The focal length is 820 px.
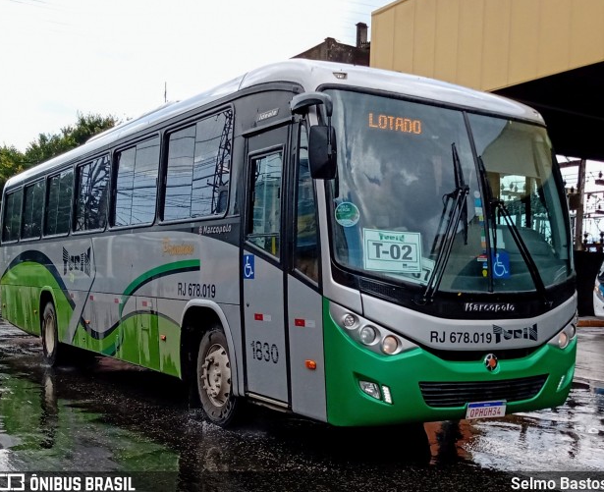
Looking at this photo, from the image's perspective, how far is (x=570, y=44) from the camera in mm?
15754

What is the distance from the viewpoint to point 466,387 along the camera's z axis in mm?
6193

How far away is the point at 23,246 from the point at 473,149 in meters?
10.4

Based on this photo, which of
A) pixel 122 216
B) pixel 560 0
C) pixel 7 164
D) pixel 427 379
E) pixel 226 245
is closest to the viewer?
pixel 427 379

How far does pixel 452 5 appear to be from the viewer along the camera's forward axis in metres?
18.6

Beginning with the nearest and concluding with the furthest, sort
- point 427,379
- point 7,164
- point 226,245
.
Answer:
point 427,379
point 226,245
point 7,164

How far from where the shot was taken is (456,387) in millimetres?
6158

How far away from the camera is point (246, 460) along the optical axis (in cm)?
656

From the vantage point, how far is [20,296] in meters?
15.0

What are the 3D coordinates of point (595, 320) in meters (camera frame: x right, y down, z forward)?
(8.30, 2.11, 23.17)

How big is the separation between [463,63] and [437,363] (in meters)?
13.6

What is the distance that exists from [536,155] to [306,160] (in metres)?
2.19

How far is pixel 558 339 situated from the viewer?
6.78 m

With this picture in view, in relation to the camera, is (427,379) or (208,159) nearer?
(427,379)

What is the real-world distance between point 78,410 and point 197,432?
186 centimetres

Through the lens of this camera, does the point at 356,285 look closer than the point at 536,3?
Yes

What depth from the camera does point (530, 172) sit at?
7.17 m

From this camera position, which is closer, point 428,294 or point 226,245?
point 428,294

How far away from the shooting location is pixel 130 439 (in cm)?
734

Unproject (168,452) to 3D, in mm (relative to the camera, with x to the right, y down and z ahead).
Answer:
(-1117, 1724, 6849)

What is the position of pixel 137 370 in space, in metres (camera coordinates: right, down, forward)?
(-2.49, 1.89, 12.43)

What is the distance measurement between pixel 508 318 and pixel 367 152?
5.57 feet

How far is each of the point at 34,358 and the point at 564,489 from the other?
10.2m
